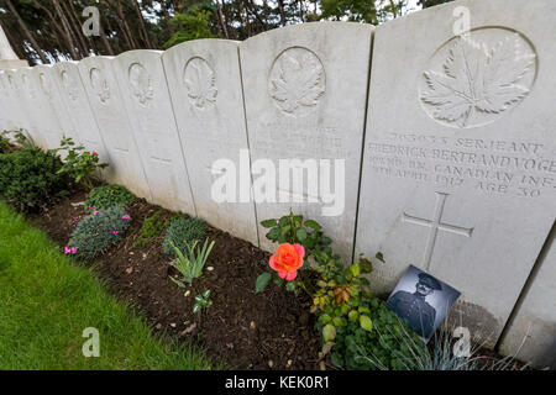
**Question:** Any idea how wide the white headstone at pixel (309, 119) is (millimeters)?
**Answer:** 351 mm.

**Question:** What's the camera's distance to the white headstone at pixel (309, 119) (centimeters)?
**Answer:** 88.5 cm.

